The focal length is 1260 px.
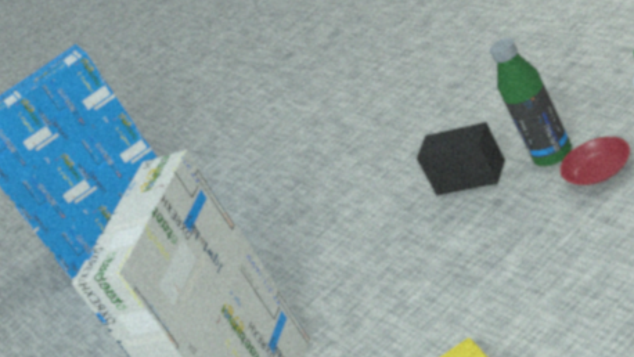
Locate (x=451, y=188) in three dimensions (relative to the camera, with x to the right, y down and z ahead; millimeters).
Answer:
(166, 13, 1555)

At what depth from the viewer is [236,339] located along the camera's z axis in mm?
1329

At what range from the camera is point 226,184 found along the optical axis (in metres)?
1.860

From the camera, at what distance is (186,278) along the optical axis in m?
1.276

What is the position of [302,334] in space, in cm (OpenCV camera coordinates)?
(-1.7, 17.8, 144.8)

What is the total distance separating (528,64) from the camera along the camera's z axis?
145.5 centimetres

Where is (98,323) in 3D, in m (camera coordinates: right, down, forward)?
(-0.294, 0.195, 1.719)

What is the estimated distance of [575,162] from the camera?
147.1 cm

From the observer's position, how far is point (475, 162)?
4.974 feet

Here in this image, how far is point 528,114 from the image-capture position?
57.73 inches

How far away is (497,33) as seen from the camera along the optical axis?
72.08 inches

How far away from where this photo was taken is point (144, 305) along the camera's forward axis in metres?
1.208

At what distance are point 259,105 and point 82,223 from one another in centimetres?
36.4
